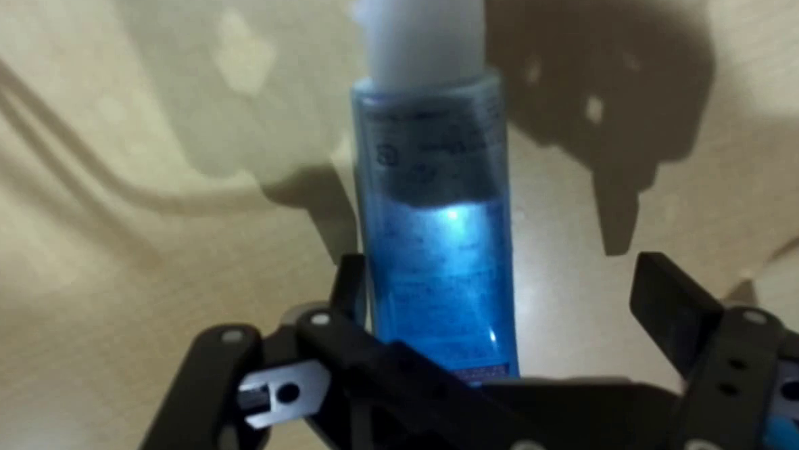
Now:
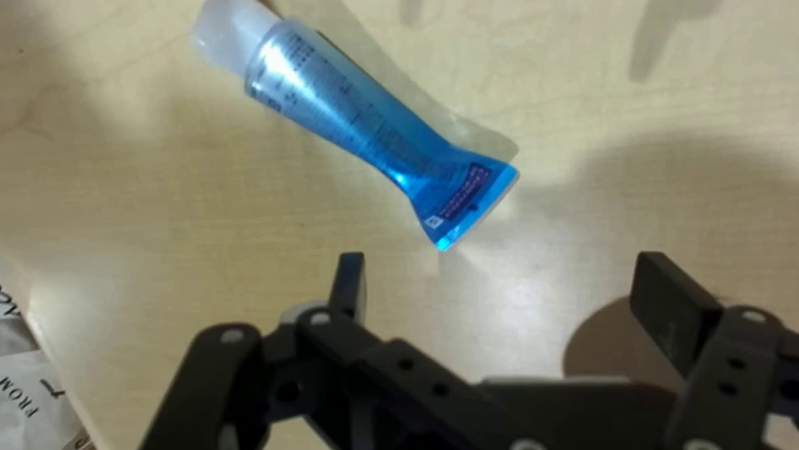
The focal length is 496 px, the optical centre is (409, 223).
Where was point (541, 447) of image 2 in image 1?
on the gripper
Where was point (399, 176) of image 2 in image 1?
moved
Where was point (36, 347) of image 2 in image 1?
out of view
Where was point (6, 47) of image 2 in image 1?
out of view
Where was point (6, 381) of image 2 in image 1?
out of view
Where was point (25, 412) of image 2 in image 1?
out of view
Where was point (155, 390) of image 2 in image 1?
out of view
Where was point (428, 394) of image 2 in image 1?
on the gripper
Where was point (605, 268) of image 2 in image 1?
[704, 255]
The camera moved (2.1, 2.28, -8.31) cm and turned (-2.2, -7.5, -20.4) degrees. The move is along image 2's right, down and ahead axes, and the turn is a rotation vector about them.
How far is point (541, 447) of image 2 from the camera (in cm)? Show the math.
In image 1: it moves with the camera, so can't triangulate
Depth by eye ≈ 7.0 cm
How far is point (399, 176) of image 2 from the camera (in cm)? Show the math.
In image 1: it moved, so can't triangulate
Depth by eye ≈ 22.6 cm
